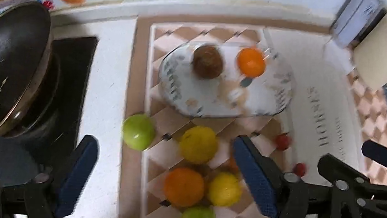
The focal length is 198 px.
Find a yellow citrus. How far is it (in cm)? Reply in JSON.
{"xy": [198, 144], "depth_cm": 28.0}
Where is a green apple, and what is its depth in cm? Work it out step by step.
Pixel: (139, 131)
Opposite edges: (133, 114), (143, 151)
Apparent span = sqrt((143 - 133)^2 + (151 - 114)^2) = 38 px
Real span ≈ 6.1 cm
Distance = focal length * real span / apparent span = 198 * 6.1 / 38 = 31.8 cm
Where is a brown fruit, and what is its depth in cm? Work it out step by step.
Pixel: (207, 65)
Opposite edges: (208, 44), (208, 79)
Apparent span = 79 - 44 = 35 px
Real span ≈ 6.4 cm
Distance = focal length * real span / apparent span = 198 * 6.4 / 35 = 36.2 cm
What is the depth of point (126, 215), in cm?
27.7
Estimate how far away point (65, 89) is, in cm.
39.2
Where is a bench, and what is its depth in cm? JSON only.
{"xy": [105, 70], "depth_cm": 41.4}
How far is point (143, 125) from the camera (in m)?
0.308
